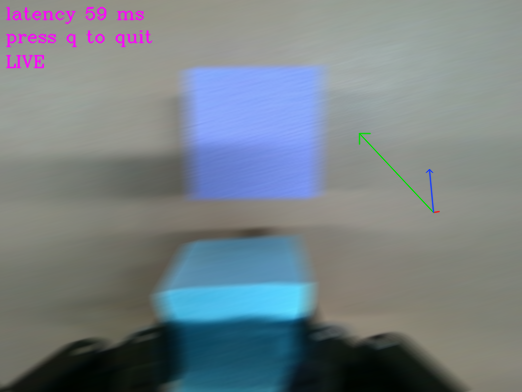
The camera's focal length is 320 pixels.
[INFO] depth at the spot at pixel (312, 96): 13.0 centimeters.
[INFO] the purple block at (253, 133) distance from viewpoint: 13.3 centimeters.
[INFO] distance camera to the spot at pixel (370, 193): 20.3 centimeters.
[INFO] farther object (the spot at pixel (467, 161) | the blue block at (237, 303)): The spot at pixel (467, 161).
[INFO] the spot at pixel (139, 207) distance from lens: 20.4 centimeters.
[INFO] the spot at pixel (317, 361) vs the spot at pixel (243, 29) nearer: The spot at pixel (317, 361).
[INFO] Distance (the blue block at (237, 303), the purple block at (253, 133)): 7.1 centimeters.
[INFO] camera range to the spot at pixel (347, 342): 11.4 centimeters.
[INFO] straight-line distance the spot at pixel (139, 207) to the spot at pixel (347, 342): 15.0 centimeters.
